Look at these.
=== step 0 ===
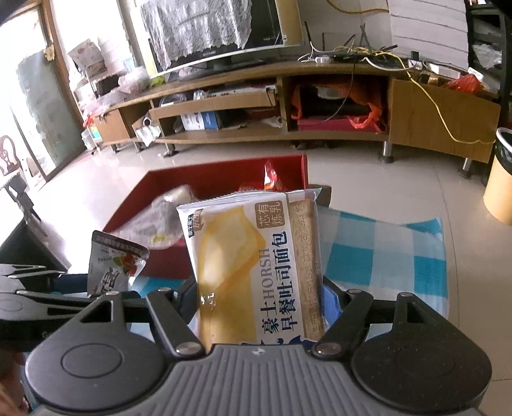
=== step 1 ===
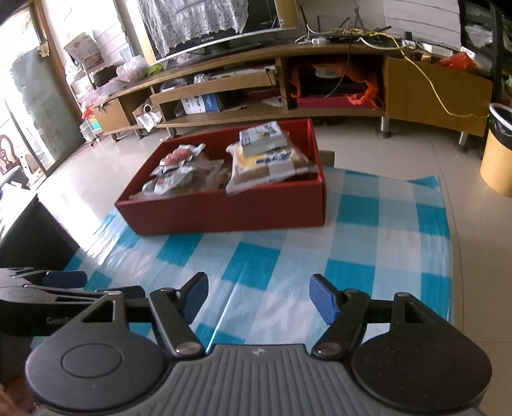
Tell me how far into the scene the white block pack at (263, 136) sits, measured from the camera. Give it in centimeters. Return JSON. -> {"answer_cm": 29.9}
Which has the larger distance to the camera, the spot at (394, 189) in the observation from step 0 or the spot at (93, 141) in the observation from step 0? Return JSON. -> {"answer": "spot at (93, 141) in the observation from step 0"}
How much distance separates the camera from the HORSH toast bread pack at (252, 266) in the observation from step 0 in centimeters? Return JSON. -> {"answer_cm": 12.9}
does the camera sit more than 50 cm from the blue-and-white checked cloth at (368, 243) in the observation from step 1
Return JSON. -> {"answer": false}
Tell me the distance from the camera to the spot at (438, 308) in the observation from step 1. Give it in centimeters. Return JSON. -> {"answer_cm": 18.6}
